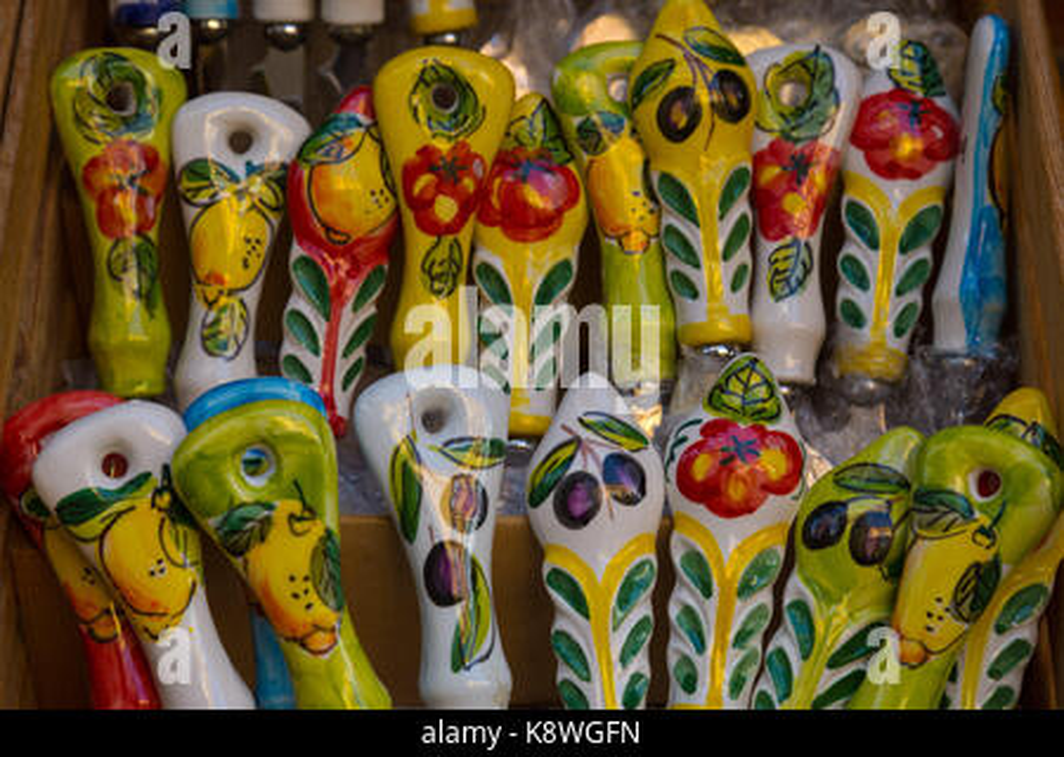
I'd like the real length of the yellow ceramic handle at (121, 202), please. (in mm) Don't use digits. One hundred thirteen millimetres.
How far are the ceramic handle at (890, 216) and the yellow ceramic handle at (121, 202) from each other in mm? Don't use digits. Two hundred fifty-five millimetres.
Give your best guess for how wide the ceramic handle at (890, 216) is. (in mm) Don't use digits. Thirty-two millimetres.
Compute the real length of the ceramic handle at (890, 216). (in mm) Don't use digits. One hundred twenty millimetres.
